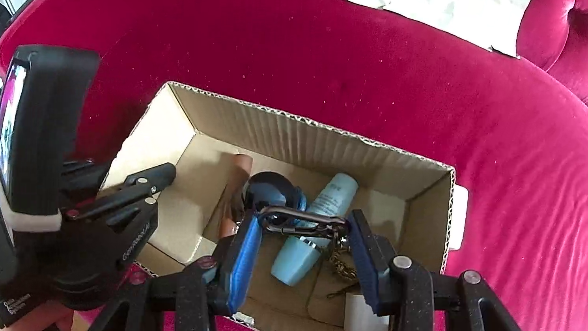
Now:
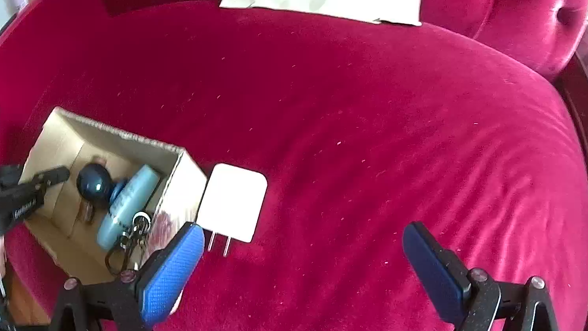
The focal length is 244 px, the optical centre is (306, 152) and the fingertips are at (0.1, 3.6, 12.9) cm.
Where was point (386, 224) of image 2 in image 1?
[521, 231]
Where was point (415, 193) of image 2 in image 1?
[535, 206]
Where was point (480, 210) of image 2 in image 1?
[564, 219]
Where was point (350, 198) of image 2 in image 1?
[504, 210]
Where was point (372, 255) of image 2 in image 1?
[515, 255]
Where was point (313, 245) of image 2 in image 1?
[486, 248]
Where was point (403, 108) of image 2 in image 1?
[524, 136]
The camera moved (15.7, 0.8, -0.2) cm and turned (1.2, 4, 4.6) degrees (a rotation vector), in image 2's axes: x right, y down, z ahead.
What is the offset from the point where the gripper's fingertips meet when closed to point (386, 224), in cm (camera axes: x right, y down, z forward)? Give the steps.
Same point in image 1: (521, 231)
Lens distortion: too large to triangulate
Depth ≈ 18.6 cm
Right of the camera ≈ 6.6 cm
Down from the camera ≈ 5.9 cm
From the fingertips = (right, down, depth) − fingertips = (6.6, 5.9, 18.6) − (0.1, 3.6, 12.9) = (6.5, 2.3, 5.7) cm
Would closing now pinch that exact spot? no
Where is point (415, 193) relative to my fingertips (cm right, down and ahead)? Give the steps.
Same point in image 1: (535, 206)
Lens distortion: too large to triangulate
Depth ≈ 19.7 cm
Right of the camera ≈ 9.6 cm
Down from the camera ≈ 3.6 cm
From the fingertips = (right, down, depth) − fingertips = (9.6, 3.6, 19.7) − (0.1, 3.6, 12.9) = (9.5, 0.0, 6.8) cm
Would closing now pinch that exact spot? no
